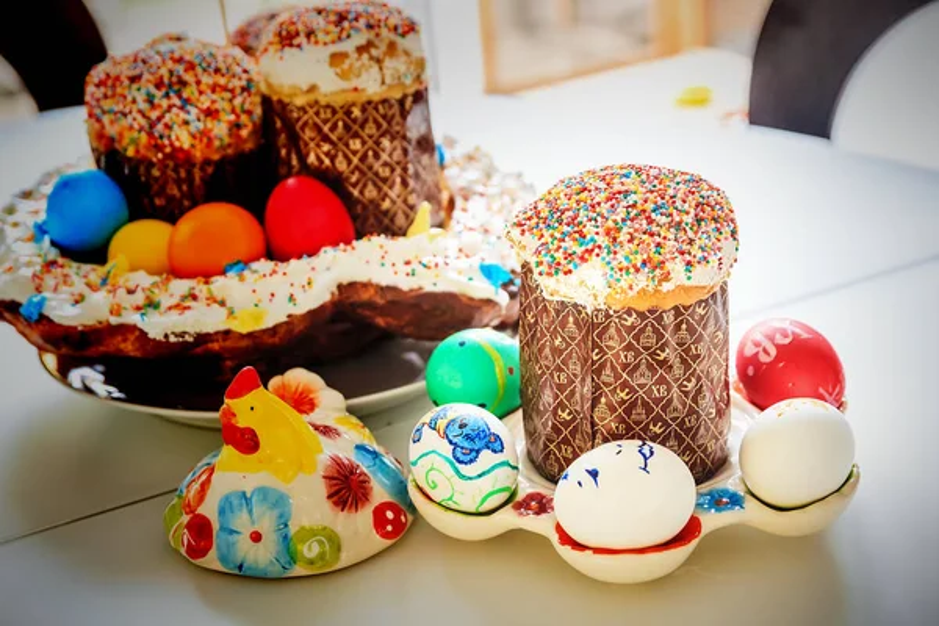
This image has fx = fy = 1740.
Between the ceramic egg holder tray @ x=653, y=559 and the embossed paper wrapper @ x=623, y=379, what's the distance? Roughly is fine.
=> Around 8 cm
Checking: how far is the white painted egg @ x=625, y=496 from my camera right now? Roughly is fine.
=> Around 70 cm
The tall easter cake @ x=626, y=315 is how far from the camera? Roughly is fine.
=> Around 72 cm
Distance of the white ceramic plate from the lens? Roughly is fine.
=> Around 90 cm
